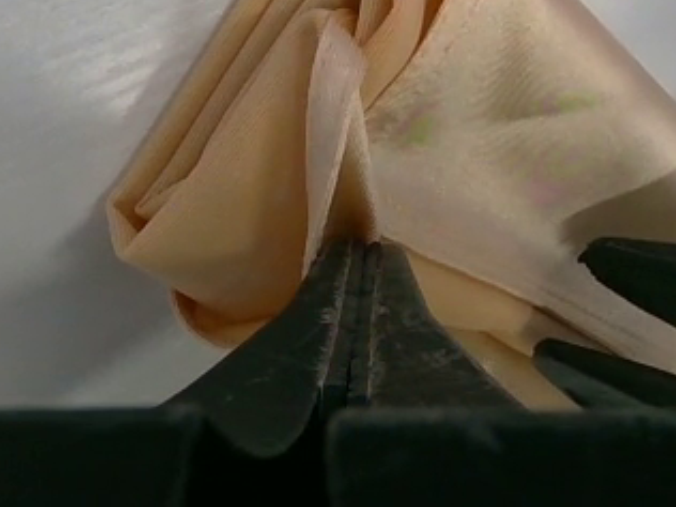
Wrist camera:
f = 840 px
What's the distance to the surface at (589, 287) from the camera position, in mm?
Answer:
About 200 millimeters
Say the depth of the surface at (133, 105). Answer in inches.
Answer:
About 5.4 inches
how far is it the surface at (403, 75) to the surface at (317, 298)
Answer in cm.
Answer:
About 5.6 centimeters
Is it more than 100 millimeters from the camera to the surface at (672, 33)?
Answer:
Yes
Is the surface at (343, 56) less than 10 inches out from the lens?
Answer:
Yes
